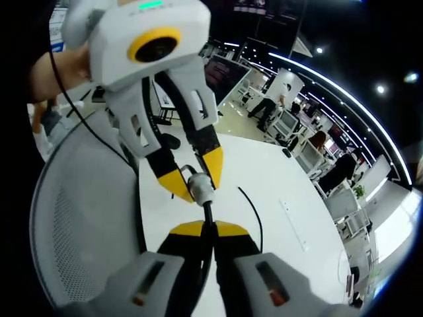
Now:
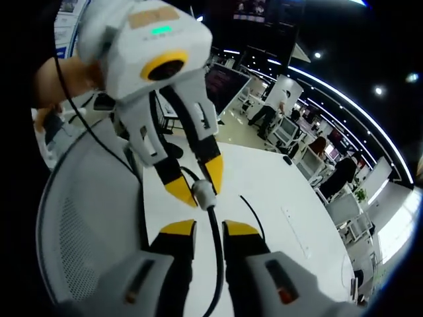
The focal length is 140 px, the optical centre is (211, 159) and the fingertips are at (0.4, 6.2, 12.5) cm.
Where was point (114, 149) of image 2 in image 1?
[108, 141]
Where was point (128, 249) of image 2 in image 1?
[124, 246]
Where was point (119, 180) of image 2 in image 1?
[115, 173]
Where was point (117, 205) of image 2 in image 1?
[113, 199]
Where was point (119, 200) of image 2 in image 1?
[115, 194]
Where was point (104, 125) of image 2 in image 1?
[99, 116]
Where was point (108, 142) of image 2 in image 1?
[103, 133]
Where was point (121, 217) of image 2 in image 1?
[116, 212]
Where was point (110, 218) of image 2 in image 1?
[105, 213]
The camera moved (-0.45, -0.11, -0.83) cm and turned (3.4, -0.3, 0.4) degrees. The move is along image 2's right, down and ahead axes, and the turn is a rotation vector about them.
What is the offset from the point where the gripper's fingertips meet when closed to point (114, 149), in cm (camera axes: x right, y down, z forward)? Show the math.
Same point in image 1: (108, 141)
Lens distortion: too large to triangulate
Depth by eye ≈ 24.7 cm
Right of the camera ≈ -20.8 cm
Down from the camera ≈ -2.2 cm
Offset = (right, down, depth) - fingertips = (-20.8, -2.2, 24.7) - (0.4, 6.2, 12.5) = (-21.2, -8.4, 12.2) cm
Between the fingers? no
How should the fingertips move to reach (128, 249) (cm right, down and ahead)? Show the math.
Same point in image 1: (124, 246)
Lens distortion: too large to triangulate
Depth by eye ≈ 22.6 cm
Right of the camera ≈ -18.7 cm
Down from the camera ≈ 20.5 cm
Offset = (right, down, depth) - fingertips = (-18.7, 20.5, 22.6) - (0.4, 6.2, 12.5) = (-19.1, 14.3, 10.1) cm
Between the fingers? no
